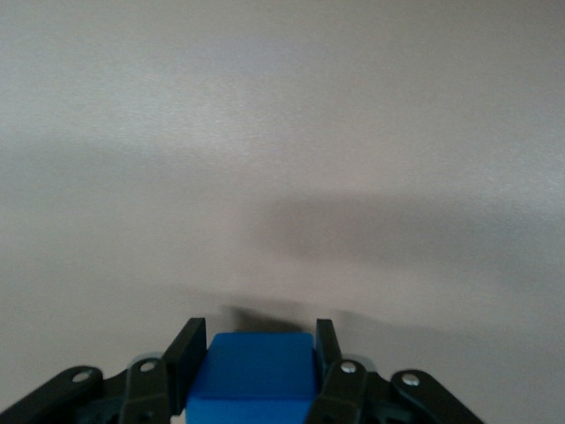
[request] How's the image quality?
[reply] Dim, soft and a bit grainy.
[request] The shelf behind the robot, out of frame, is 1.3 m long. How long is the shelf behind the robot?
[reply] 1.3 m
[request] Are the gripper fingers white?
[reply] No, they're black.
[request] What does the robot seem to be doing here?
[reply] It seems to be gripping a blue block, either picking it up or placing it.
[request] closer one? point (34,61) / the blue block at pixel (254,372)
Reply in plain English.
[reply] Of point (34,61) and the blue block at pixel (254,372), nearest the camera position is the blue block at pixel (254,372).
